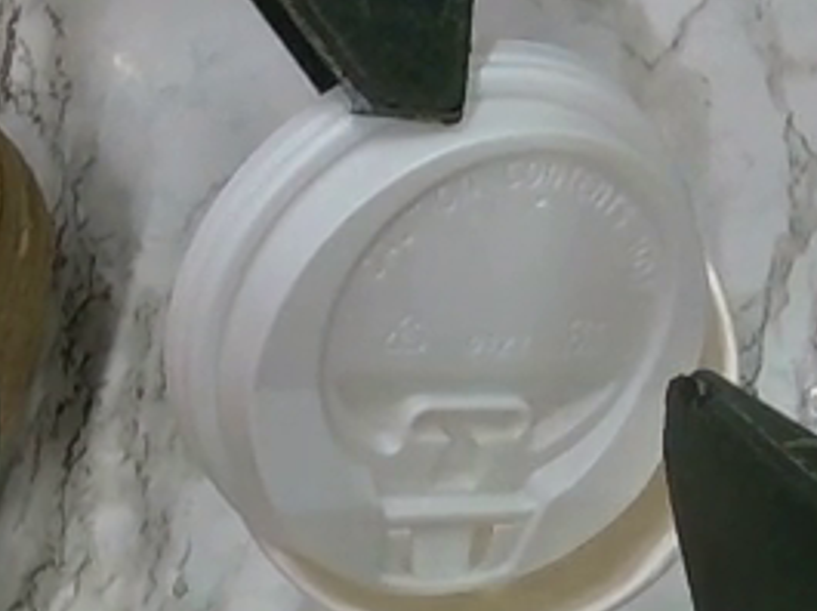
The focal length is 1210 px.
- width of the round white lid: 8.3 cm
